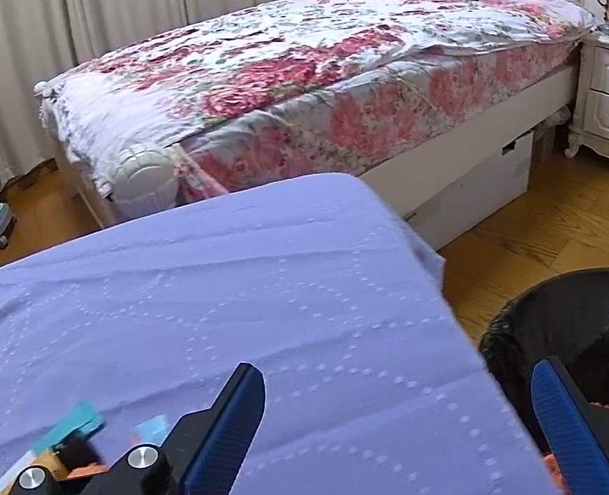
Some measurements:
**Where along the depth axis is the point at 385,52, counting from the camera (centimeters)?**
Around 77.9 cm.

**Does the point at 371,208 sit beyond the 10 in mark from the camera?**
Yes.

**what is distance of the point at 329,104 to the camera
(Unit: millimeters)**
Around 689 mm.

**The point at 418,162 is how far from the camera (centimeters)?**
Around 92.6 cm.

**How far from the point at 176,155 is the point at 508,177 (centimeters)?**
Around 109.8 cm.

